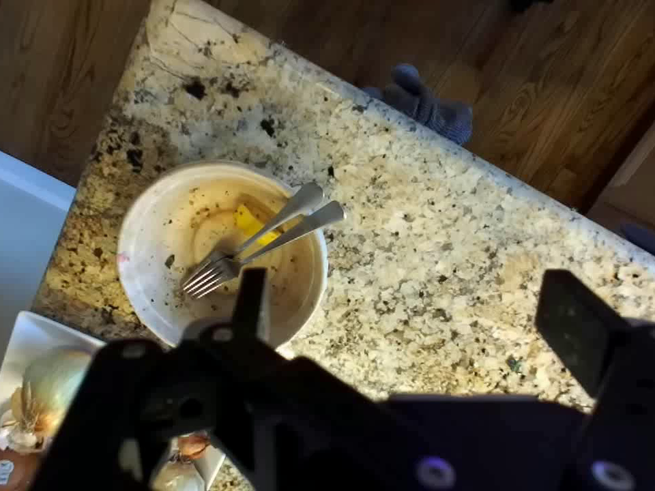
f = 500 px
Say the depth of the granite countertop near (439, 204). (Unit: inches)

20.5 inches

Along the viewing direction, how far away is pixel (552, 305), in inches?

6.0 inches

Would you say pixel (393, 235) lies more than 11 inches from where the camera is?

yes

Distance of pixel (507, 320) from camera < 10 inches?

no

Compute the depth of pixel (615, 77) in camera coordinates. (Unit: inches)

58.3 inches

Pixel (16, 65) and the granite countertop near (439, 204): distance, in inches?

61.3 inches

